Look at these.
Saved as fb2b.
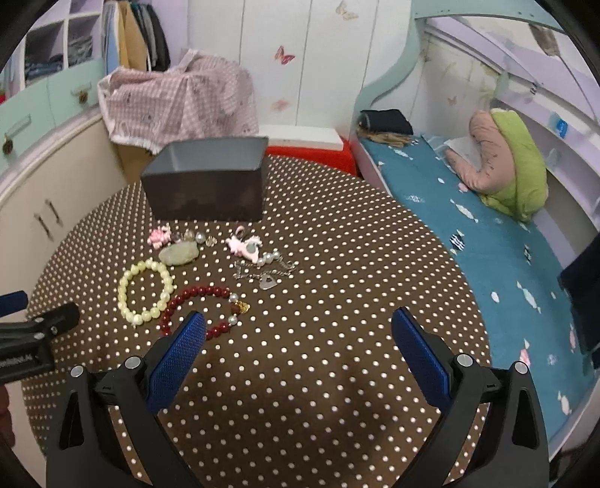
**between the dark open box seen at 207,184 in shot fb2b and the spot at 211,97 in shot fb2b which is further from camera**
spot at 211,97 in shot fb2b

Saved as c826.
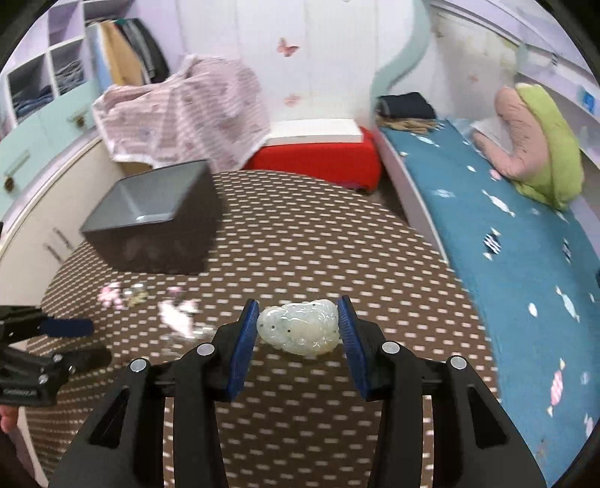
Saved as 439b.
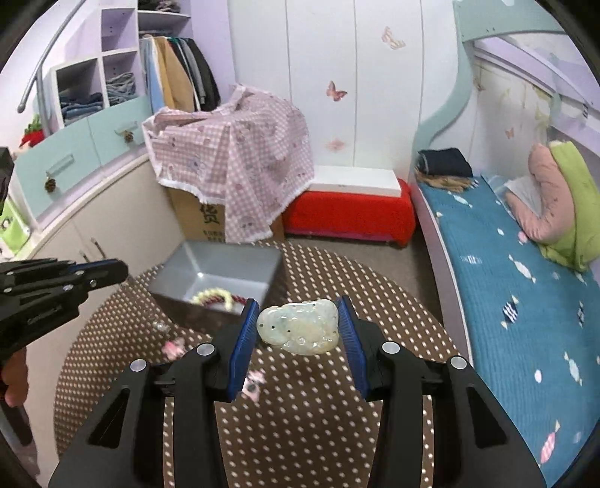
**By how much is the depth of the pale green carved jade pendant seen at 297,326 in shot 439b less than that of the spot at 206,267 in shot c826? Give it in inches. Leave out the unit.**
3.8

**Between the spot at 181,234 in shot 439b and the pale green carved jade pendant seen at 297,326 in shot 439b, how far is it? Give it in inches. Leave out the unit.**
48.3

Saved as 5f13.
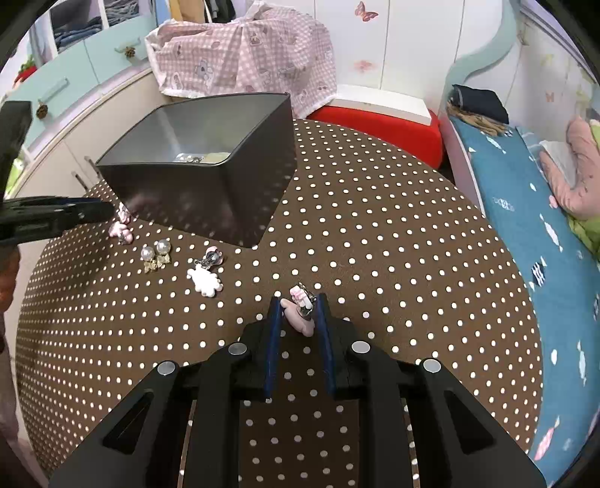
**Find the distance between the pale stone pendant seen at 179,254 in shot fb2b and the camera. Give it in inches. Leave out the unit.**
8.6

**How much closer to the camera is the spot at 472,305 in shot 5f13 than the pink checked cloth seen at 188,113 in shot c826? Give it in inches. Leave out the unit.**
20.8

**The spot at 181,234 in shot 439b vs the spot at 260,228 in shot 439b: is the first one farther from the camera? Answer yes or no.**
Yes.

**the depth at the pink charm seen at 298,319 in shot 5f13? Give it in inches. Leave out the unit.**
4.9

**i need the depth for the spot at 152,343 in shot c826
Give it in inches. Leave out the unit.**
6.3

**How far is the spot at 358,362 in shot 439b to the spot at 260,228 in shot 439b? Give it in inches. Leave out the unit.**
35.3

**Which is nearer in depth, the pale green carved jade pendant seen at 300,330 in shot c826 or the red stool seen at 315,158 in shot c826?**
pale green carved jade pendant

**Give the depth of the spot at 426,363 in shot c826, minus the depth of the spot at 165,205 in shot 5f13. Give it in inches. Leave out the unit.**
-3.2

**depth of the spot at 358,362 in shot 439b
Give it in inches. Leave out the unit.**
2.9

